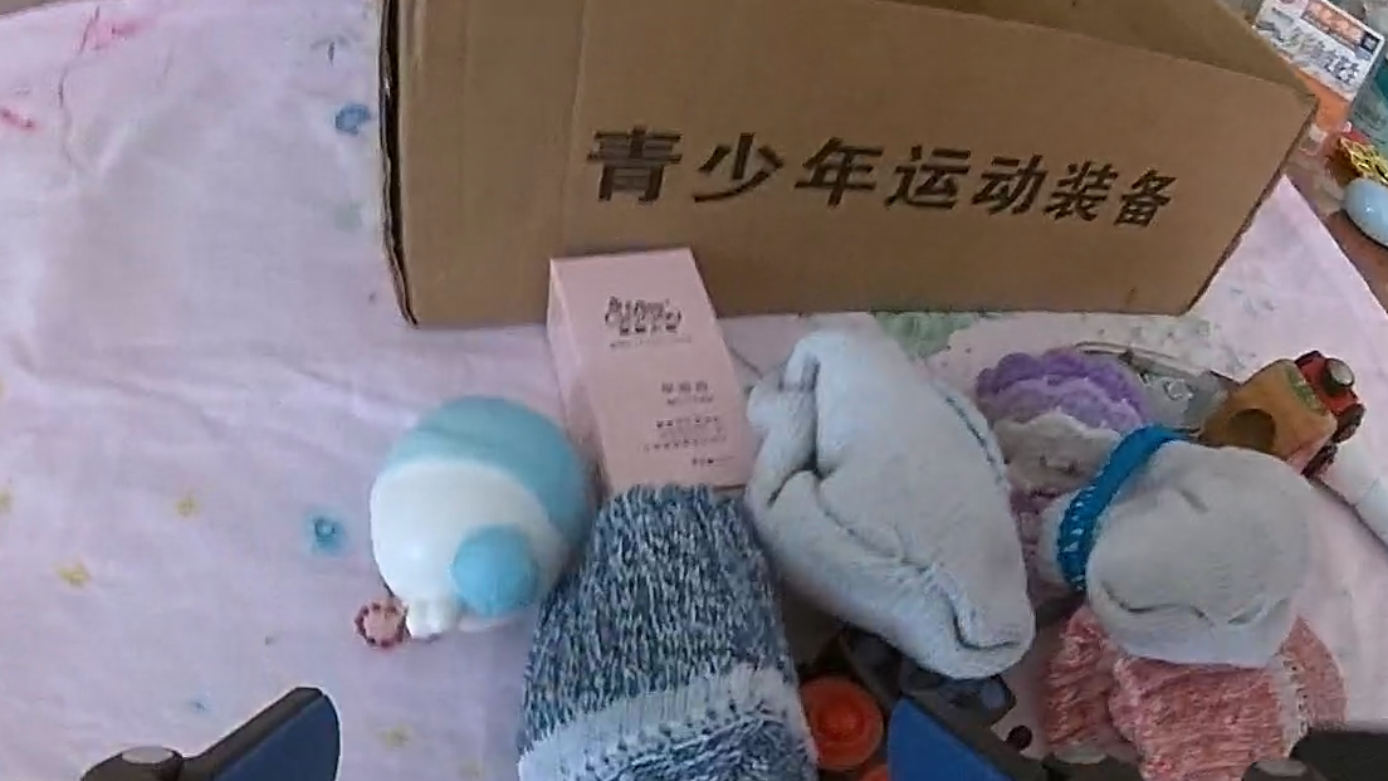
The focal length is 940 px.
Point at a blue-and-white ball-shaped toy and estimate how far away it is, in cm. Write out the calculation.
Location: (482, 499)
Endpoints: (375, 559), (581, 460)
Apparent size = √((581 - 375)² + (559 - 460)²) = 229 px
Actual size ≈ 4.7 cm
Depth = focal length · actual size / apparent size = 940 · 4.7 / 229 = 19.3 cm
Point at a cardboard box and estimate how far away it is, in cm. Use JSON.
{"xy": [851, 57], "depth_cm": 20.3}
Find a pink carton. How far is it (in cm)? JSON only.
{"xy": [641, 364], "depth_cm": 21.9}
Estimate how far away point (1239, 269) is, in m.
0.332
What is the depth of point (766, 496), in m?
0.182
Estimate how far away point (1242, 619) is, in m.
0.154
